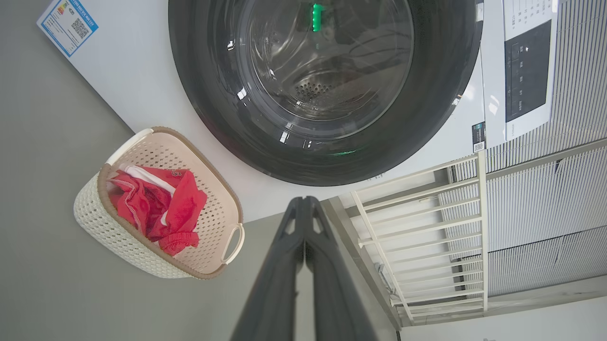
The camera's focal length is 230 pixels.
Q: Tell me how wide the basket is. (in m)
A: 0.289 metres
Q: What's the 3D distance the basket near (x=159, y=148) to the washing machine near (x=329, y=95) in m?
A: 0.380 metres
